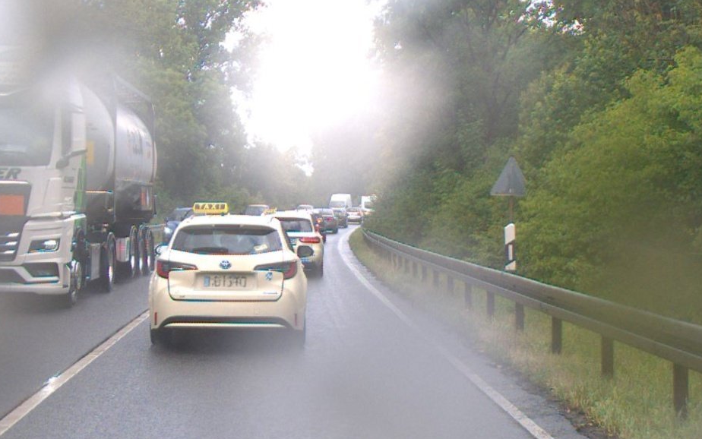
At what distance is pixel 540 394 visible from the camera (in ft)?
34.5

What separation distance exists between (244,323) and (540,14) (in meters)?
31.0

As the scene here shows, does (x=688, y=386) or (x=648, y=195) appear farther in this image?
(x=648, y=195)

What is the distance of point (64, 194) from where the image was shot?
18369mm

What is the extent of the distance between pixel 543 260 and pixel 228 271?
875cm

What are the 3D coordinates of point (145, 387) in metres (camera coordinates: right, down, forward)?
(-1.79, 1.40, 10.61)

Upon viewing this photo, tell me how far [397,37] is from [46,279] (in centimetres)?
2808

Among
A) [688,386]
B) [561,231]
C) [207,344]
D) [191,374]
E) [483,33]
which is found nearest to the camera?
[688,386]

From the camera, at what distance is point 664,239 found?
17.5 m

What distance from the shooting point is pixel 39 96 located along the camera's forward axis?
18.6 metres

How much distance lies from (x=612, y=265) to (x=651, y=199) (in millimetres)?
1204

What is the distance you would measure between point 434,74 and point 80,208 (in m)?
24.4

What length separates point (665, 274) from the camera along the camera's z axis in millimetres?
17452

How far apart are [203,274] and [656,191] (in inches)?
312

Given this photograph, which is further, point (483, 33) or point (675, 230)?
point (483, 33)

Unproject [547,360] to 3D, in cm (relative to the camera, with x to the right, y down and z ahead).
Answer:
(192, 132, 1224)

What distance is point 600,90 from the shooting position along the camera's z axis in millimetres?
25558

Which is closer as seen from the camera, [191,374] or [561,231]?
[191,374]

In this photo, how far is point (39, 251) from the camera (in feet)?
60.3

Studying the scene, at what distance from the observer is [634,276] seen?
696 inches

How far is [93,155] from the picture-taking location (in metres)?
22.4

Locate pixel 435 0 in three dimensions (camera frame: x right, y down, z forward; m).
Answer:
(2.90, -7.21, 42.48)

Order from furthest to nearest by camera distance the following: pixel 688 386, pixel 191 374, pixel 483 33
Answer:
pixel 483 33, pixel 191 374, pixel 688 386
